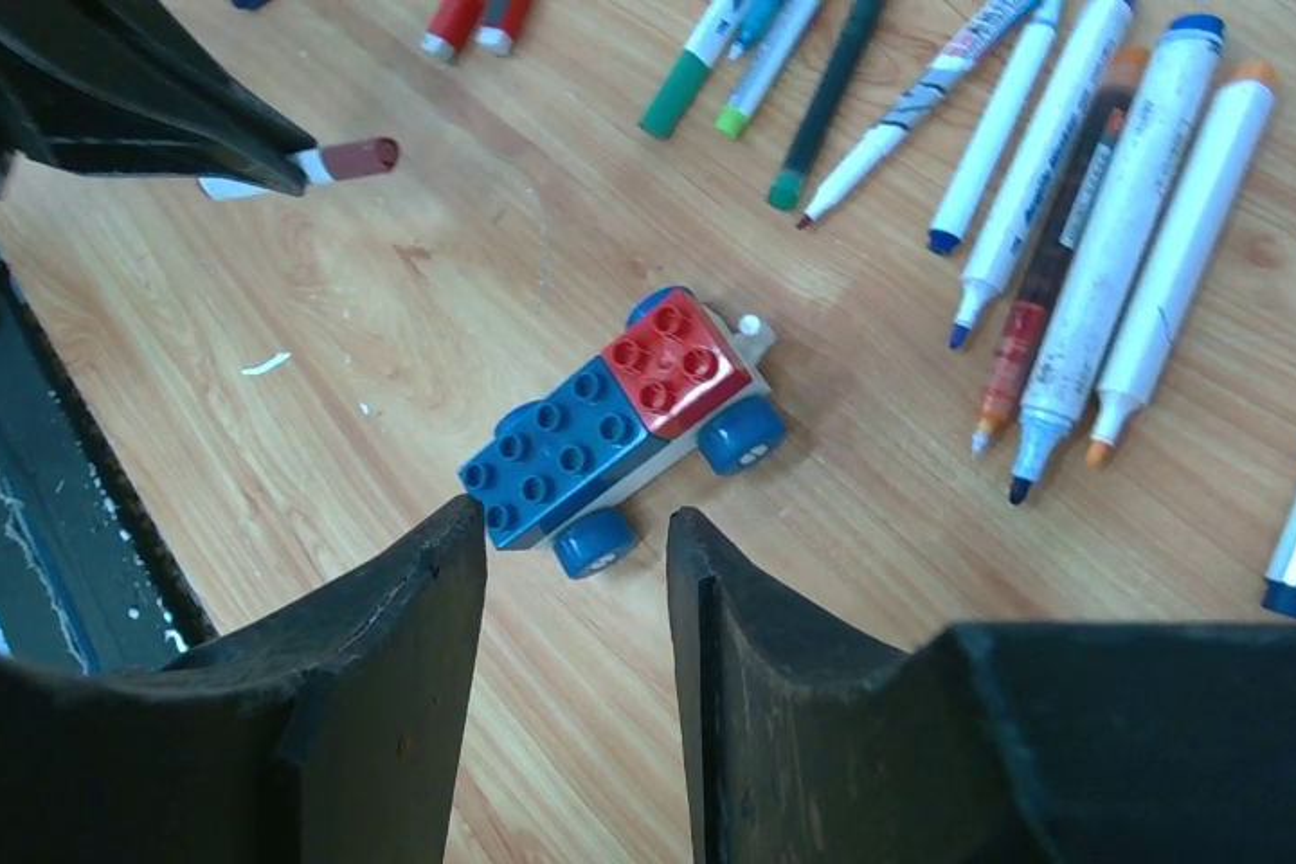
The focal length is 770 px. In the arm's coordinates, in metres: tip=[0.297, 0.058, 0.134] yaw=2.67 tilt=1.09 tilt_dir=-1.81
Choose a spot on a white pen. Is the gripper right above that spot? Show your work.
White pen: at (1239, 108)
Where the gripper would land: (742, 534)
Gap right in the picture ≈ 0.141 m
Gap up in the picture ≈ 0.107 m
Picture right, in the arm's axes = (cos(yaw), sin(yaw)) = (cos(2.67), sin(2.67)) = (-0.891, 0.454)
Picture up, in the arm's axes = (-sin(yaw), cos(yaw)) = (-0.454, -0.891)
Move = gap right * picture right + gap up * picture up = 0.141 * (-0.891, 0.454) + 0.107 * (-0.454, -0.891) = (-0.174, -0.031) m
Target = tip + move = (0.297, 0.058) + (-0.174, -0.031) = (0.123, 0.027) m
Distance to move = sqrt((-0.174)^2 + (-0.031)^2) = 0.177 m
Lined up (within 0.02 m)? 0.177 >= 0.02, so no
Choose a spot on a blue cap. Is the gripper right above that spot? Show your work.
Blue cap: at (1287, 602)
Where the gripper would land: (742, 534)
Gap right in the picture ≈ 0.139 m
Gap up in the picture ≈ -0.019 m
Picture right, in the arm's axes = (cos(yaw), sin(yaw)) = (cos(2.67), sin(2.67)) = (-0.891, 0.454)
Picture up, in the arm's axes = (-sin(yaw), cos(yaw)) = (-0.454, -0.891)
Move = gap right * picture right + gap up * picture up = 0.139 * (-0.891, 0.454) + (-0.019) * (-0.454, -0.891) = (-0.115, 0.080) m
Target = tip + move = (0.297, 0.058) + (-0.115, 0.080) = (0.182, 0.138) m
Distance to move = sqrt((-0.115)^2 + 0.080^2) = 0.140 m
Lined up (within 0.02 m)? 0.140 >= 0.02, so no
